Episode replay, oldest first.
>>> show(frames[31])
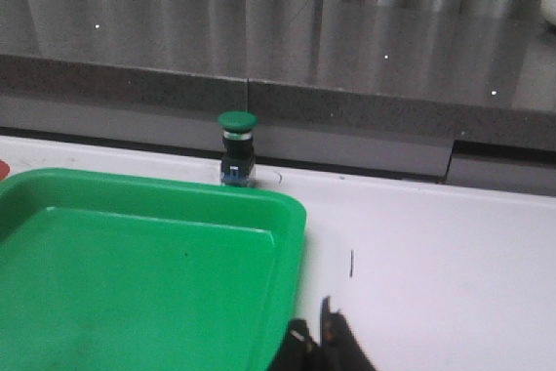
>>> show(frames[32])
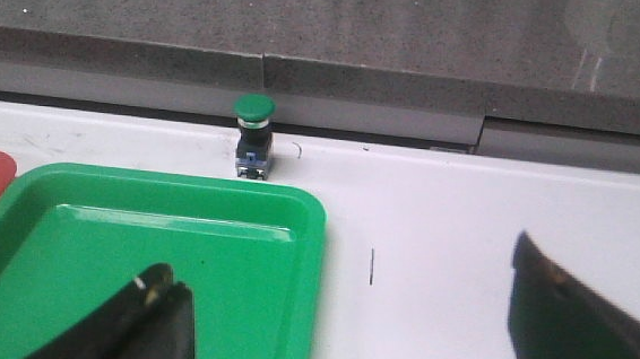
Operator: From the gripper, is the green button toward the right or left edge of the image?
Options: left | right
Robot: left
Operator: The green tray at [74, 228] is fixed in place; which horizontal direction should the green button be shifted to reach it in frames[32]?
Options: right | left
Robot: left
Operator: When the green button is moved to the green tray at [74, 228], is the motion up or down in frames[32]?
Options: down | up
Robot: down
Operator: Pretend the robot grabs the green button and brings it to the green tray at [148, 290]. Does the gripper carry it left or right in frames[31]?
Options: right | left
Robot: left
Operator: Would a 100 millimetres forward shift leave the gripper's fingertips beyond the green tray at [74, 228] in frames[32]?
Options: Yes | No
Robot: No
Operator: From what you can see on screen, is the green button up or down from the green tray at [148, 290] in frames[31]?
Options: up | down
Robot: up
